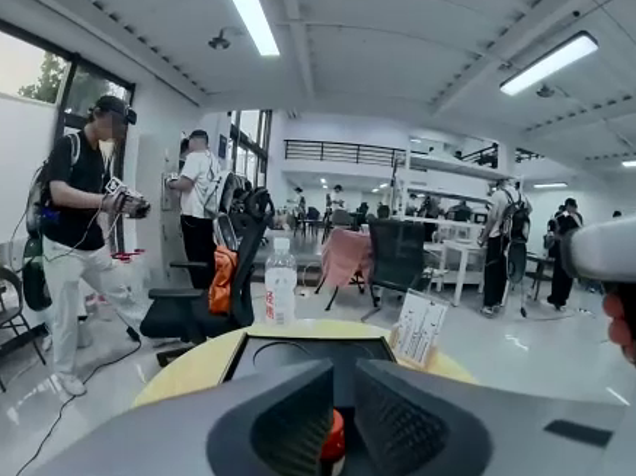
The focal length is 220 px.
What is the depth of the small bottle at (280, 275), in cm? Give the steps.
Real span ≈ 17.3 cm
Opposite edges: (280, 238), (280, 325)
Span in pixels = 325 − 238 = 87 px
Depth = focal length × real span ÷ span in pixels = 220 × 17.3 ÷ 87 = 43.7 cm
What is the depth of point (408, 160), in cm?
258.8
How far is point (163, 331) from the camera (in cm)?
81.2
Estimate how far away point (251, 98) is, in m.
2.855
